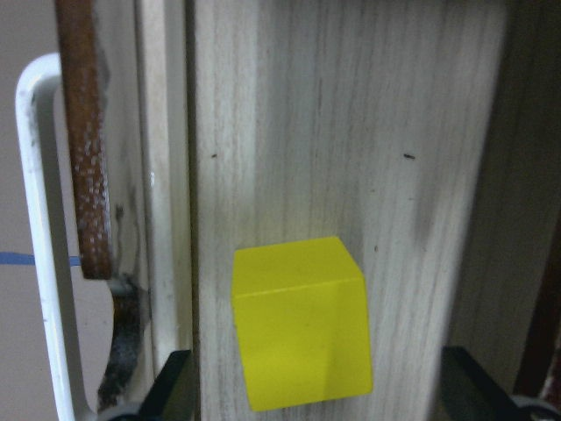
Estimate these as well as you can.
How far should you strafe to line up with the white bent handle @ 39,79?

left by 94 millimeters

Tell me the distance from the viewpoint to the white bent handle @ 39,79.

135 millimeters

